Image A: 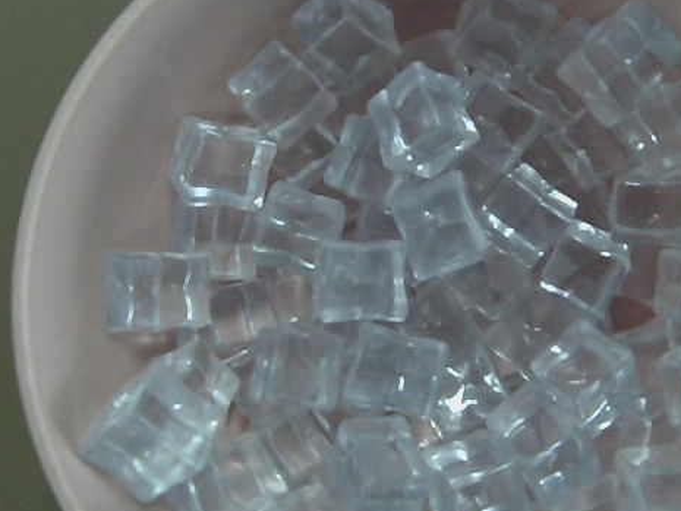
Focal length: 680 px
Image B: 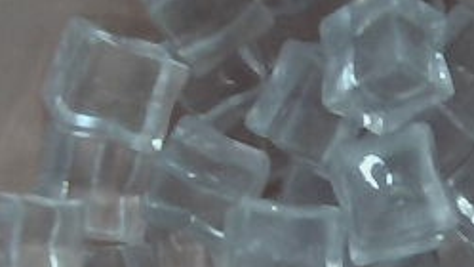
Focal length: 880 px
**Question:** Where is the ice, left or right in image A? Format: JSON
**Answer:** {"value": "left"}

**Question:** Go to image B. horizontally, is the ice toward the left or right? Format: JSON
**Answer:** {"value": "left"}

